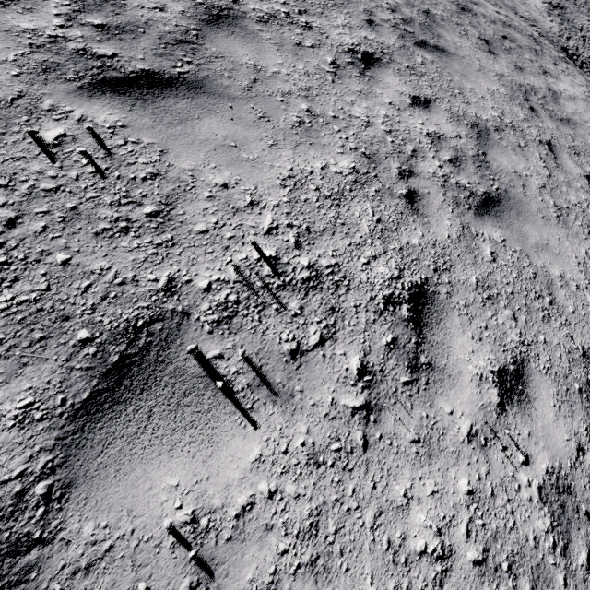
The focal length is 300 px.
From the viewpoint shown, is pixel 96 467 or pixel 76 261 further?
pixel 76 261

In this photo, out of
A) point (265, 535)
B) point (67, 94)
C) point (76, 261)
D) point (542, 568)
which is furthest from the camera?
point (67, 94)

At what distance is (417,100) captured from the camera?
443 cm

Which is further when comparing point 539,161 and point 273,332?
point 539,161

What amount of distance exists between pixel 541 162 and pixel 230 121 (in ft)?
18.0

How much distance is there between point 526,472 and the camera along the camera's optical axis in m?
2.19

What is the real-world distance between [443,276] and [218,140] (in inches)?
95.9

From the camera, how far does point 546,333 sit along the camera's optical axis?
303 cm

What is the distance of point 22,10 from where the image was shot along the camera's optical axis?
8.10ft

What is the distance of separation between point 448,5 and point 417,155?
25.6 feet

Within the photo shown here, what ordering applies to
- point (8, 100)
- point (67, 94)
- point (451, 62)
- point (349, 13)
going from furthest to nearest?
point (451, 62), point (349, 13), point (67, 94), point (8, 100)

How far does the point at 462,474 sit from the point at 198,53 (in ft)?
14.4

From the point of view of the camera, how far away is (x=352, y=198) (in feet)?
9.51

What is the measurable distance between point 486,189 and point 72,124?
4.57 metres

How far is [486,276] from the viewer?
3.09 metres

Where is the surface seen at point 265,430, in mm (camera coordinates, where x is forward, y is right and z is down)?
(1723, -175, 794)

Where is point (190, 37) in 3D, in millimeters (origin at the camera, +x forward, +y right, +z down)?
(3113, -1104, -2719)

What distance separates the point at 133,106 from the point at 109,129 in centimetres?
35

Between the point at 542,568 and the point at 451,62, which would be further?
the point at 451,62

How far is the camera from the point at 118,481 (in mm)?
1417

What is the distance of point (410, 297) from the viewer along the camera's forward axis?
2564 millimetres

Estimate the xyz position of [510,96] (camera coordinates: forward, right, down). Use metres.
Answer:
(6.26, 4.57, -4.22)

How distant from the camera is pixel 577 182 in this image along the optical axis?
5.36 metres
